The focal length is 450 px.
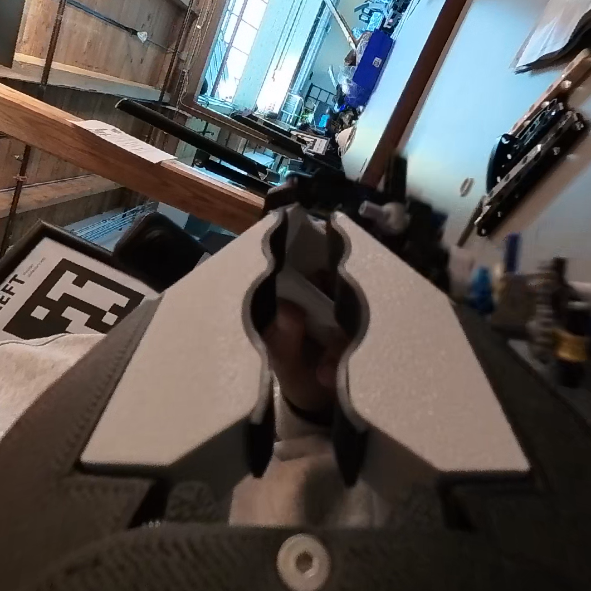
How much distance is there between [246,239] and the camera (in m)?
0.114

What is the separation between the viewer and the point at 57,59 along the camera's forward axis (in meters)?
3.891

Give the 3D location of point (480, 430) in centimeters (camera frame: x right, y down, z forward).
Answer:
(2.8, 2.0, 7.0)

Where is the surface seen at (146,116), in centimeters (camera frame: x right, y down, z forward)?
(-28.4, -34.8, 83.5)

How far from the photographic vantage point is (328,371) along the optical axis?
261 mm

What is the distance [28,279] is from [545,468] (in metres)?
0.825

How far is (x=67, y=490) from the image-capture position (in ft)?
0.211

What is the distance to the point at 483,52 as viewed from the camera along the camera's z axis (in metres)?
0.450

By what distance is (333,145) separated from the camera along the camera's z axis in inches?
115.44

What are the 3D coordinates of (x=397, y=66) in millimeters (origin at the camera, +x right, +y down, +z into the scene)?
(262, -593, 1089)

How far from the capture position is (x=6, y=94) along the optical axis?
6.460 ft

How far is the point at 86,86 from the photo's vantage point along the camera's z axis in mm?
4052

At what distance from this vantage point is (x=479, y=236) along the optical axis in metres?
0.280
